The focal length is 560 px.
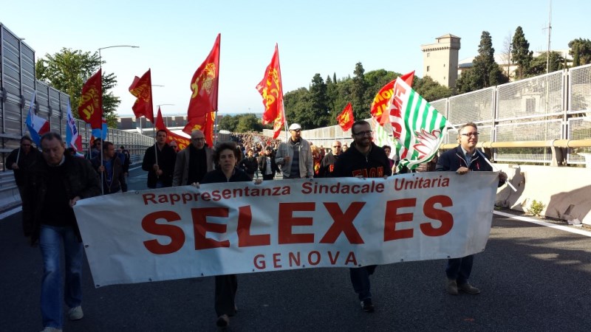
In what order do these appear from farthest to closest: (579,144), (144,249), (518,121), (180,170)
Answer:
(518,121) → (579,144) → (180,170) → (144,249)

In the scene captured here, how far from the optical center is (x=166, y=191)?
503 centimetres

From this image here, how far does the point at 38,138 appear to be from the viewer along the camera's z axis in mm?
12094

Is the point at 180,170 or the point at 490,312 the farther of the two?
the point at 180,170

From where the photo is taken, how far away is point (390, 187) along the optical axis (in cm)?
539

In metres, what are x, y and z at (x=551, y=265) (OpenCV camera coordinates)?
(3.15, 1.23, 6.90)

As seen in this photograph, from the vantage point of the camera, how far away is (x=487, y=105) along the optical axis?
619 inches

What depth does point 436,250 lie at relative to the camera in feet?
18.1

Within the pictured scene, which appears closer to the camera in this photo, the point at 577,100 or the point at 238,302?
the point at 238,302

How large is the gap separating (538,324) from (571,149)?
836 centimetres

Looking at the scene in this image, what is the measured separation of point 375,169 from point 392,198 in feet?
1.19

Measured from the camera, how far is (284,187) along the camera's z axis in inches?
206

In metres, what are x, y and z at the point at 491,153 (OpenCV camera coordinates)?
(5.35, -0.35, 15.29)

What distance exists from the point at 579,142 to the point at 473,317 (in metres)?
7.37

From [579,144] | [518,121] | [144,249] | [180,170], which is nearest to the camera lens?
[144,249]

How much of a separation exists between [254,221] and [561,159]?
30.8 feet

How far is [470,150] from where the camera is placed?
5.95 m

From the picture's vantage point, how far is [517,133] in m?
14.1

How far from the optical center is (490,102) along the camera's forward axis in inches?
610

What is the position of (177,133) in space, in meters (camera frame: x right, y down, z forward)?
(-3.81, -1.06, 18.12)

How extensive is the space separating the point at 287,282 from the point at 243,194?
5.75 feet

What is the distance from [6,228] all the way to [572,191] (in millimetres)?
10907

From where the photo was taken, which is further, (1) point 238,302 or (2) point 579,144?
(2) point 579,144
